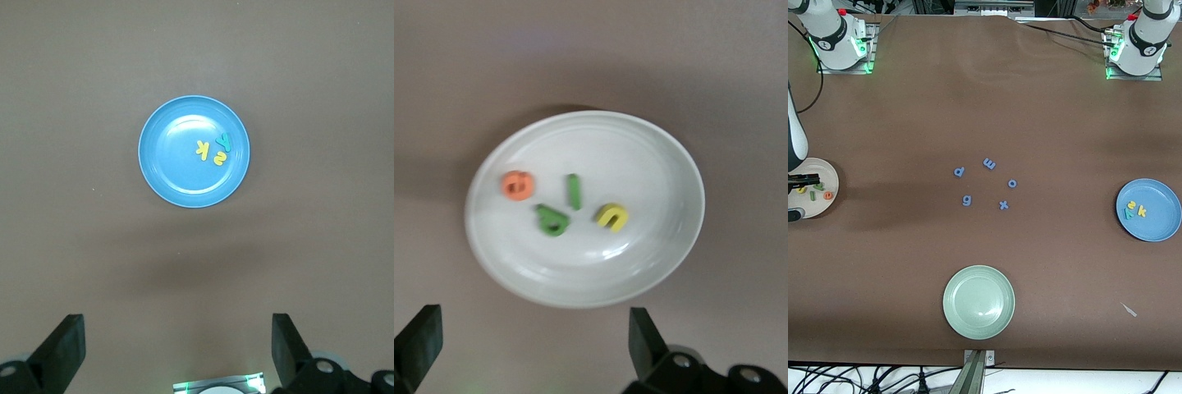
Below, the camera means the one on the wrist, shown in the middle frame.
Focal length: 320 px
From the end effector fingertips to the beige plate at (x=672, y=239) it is 0.174 m.
